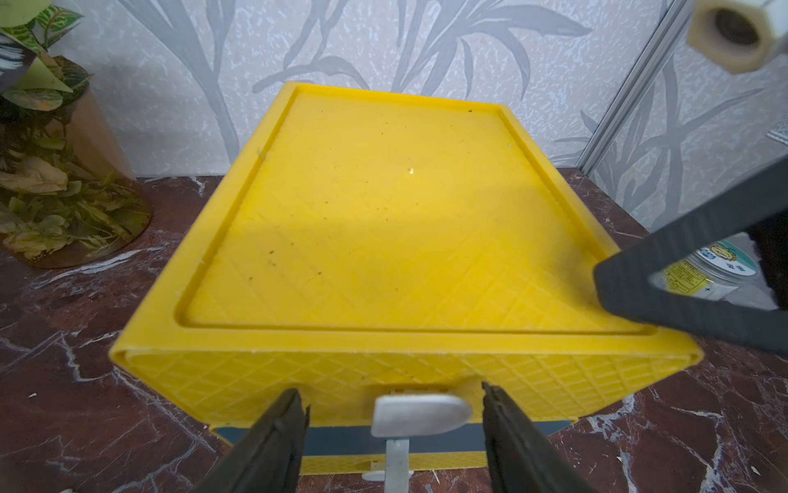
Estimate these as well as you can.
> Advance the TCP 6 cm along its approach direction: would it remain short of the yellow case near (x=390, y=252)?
No
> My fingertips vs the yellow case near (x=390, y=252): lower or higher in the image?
Lower
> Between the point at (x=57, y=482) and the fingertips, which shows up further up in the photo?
The fingertips
